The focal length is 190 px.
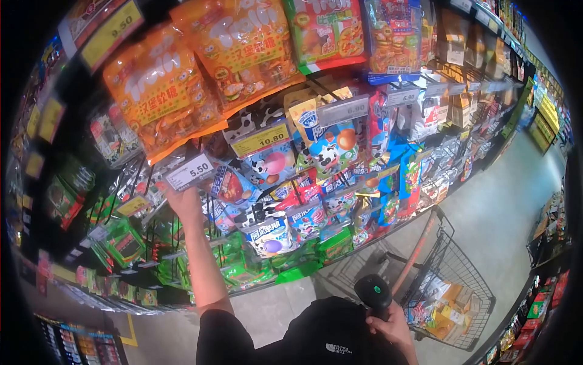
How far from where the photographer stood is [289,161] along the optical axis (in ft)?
1.640

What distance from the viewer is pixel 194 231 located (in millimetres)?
328

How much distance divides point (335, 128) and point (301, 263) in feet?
2.946

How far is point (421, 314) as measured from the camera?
0.621 m

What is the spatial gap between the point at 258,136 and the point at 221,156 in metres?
0.274

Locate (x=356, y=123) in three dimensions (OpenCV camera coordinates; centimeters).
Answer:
(17.7, -19.3, 47.2)

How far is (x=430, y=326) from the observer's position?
1.843 feet

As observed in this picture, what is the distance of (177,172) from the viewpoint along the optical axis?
0.277 metres

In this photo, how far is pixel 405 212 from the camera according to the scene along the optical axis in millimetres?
997

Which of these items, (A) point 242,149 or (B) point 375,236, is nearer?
(A) point 242,149

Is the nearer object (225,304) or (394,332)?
(394,332)

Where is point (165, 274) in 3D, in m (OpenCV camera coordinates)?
(-0.738, 0.469, 0.829)

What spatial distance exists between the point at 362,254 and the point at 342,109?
1.301m

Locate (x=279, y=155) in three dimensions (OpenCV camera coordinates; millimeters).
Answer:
(-34, -96, 469)

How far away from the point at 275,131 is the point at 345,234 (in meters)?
0.926

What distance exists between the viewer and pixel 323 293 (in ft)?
4.062

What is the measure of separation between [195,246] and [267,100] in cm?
38.9

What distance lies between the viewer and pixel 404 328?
25.7 cm

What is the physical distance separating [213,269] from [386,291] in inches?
14.39

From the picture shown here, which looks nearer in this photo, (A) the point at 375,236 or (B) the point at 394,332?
(B) the point at 394,332

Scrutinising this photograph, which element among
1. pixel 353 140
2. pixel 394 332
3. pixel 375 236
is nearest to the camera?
pixel 394 332

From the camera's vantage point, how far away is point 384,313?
29.1 cm

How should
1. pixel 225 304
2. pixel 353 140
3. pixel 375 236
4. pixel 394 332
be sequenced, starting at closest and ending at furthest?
pixel 394 332 → pixel 225 304 → pixel 353 140 → pixel 375 236
